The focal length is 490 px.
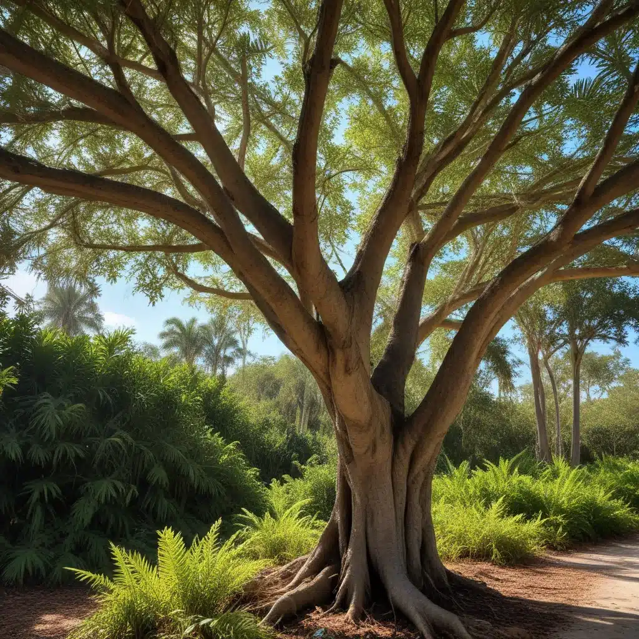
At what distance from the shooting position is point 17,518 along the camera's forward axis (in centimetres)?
617

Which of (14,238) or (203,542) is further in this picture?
(14,238)

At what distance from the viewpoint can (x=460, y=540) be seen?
673cm

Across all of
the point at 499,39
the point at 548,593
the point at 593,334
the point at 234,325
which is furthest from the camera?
the point at 593,334

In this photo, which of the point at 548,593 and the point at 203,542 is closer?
the point at 203,542

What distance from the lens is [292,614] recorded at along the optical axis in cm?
393

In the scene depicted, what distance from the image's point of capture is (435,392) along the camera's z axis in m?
4.56

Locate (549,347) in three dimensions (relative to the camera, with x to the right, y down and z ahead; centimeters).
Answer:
(881, 106, 1895)

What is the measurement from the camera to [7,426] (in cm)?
627

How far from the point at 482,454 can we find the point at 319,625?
1856 cm

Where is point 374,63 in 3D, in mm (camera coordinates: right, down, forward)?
(837, -3873, 7496)

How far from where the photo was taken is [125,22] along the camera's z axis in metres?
4.51

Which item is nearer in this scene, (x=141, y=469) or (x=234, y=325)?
(x=141, y=469)

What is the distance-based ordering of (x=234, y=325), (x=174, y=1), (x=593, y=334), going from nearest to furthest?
(x=174, y=1) → (x=234, y=325) → (x=593, y=334)

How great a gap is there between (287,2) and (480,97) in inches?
86.6

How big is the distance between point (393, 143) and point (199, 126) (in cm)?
428

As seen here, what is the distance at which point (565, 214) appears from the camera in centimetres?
414

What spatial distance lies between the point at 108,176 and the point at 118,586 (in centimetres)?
478

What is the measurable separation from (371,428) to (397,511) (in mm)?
946

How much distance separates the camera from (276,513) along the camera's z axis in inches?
285

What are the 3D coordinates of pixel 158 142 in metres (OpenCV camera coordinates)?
(-1.12, -1.23, 3.43)

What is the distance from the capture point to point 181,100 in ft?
11.7

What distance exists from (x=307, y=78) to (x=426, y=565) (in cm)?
416
